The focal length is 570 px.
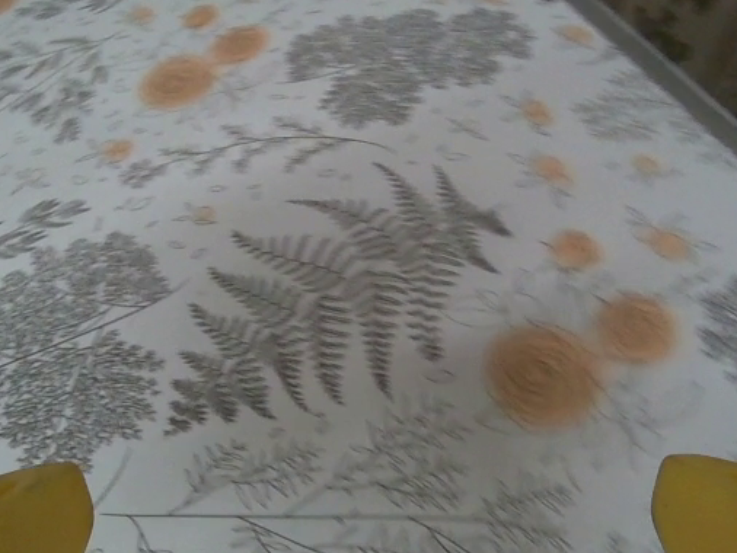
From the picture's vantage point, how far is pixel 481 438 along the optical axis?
0.199 meters

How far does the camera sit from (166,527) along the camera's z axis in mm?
192

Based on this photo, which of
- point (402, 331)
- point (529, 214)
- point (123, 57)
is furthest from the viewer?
point (123, 57)

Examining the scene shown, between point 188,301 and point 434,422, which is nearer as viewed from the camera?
point 434,422

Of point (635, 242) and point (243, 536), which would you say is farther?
point (635, 242)

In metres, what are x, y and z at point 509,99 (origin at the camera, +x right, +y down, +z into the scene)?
(0.069, -0.087, 0.279)

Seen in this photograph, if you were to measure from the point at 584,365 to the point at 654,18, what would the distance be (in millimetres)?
253

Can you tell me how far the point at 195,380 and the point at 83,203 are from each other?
0.113m

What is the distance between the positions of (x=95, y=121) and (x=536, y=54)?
0.765 ft

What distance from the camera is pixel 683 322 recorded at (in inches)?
8.45

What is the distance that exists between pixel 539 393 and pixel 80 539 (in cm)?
15.7

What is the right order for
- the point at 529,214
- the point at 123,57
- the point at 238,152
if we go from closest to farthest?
1. the point at 529,214
2. the point at 238,152
3. the point at 123,57

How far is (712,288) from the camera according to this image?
220 mm

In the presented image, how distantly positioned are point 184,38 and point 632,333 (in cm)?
28.2

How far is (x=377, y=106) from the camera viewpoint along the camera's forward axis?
0.930 feet

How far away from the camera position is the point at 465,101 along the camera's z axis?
11.05 inches

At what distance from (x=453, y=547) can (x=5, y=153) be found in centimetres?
28.2

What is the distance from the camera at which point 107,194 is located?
26.8 cm

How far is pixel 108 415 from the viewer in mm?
213

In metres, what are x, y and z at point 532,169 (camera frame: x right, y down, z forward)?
(0.074, -0.048, 0.256)

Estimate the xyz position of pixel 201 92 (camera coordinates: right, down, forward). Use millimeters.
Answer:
(-89, -98, 299)

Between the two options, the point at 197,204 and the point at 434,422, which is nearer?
the point at 434,422

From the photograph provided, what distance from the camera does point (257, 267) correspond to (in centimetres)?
24.1
